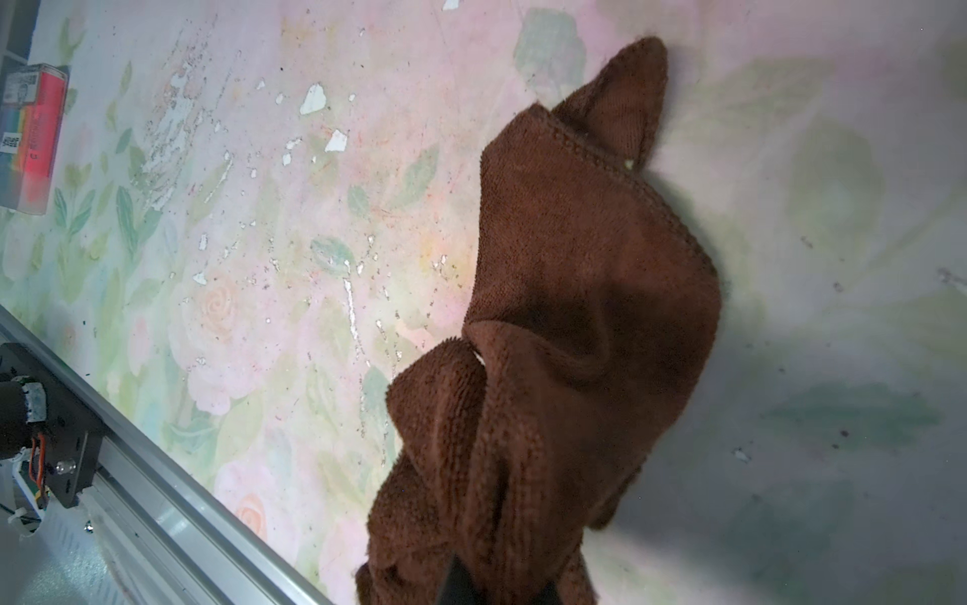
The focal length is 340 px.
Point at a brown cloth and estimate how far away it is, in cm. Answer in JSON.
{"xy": [559, 307], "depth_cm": 13.2}
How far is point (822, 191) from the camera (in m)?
0.116
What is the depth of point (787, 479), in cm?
11.4
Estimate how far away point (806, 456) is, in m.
0.113
